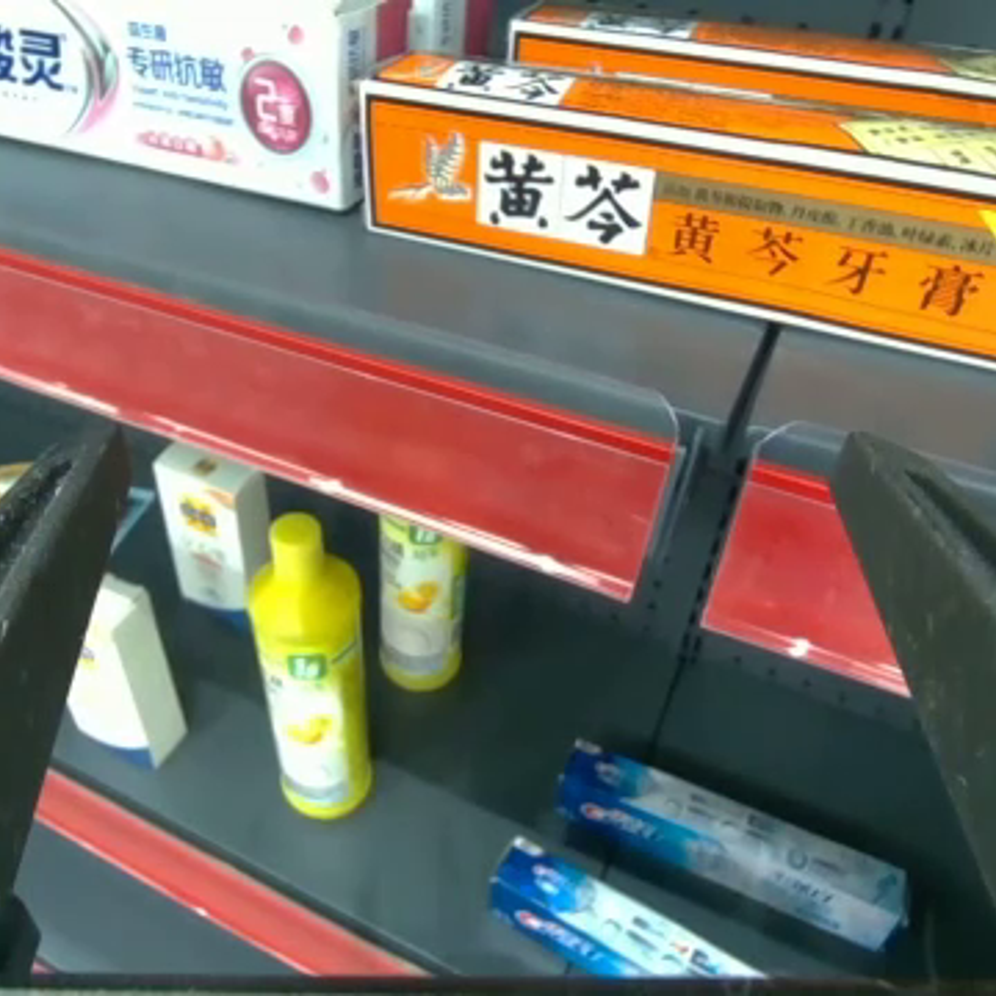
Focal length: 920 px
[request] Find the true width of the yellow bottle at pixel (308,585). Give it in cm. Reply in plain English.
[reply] The estimated width of the yellow bottle at pixel (308,585) is 5.4 cm.
